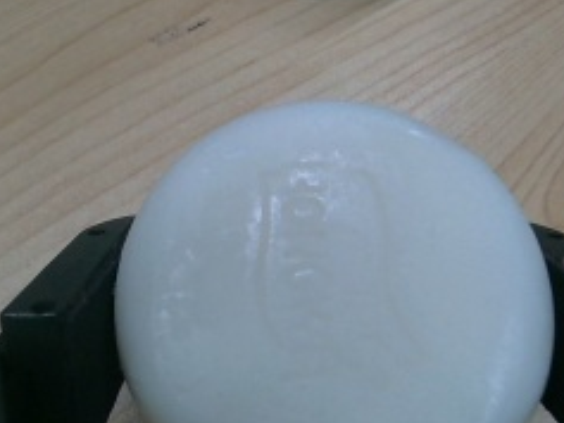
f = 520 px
Q1. I'd like to know which is nearer the camera: the surface at (x=391, y=409) or the surface at (x=553, y=34). Tell me briefly.
A1. The surface at (x=391, y=409) is nearer the lens.

Q2. 41 millimeters: is the white soap bar at (x=334, y=302) farther than that from the camera? (yes/no)
A2. yes

Q3. depth of the surface at (x=441, y=421)
Tell me briefly.
A3. It's roughly 64 millimeters from the lens.

Q4. If I'm looking through this camera, how far away is the surface at (x=312, y=407)? Tell me briefly.
A4. Approximately 64 millimeters.

Q5. Along the viewing direction, how far away is the surface at (x=479, y=314)? Tell me briefly.
A5. It's roughly 69 millimeters from the lens.

Q6. Need depth of the surface at (x=481, y=188) from the camera. Tell me briefly.
A6. I'd say 78 millimeters.

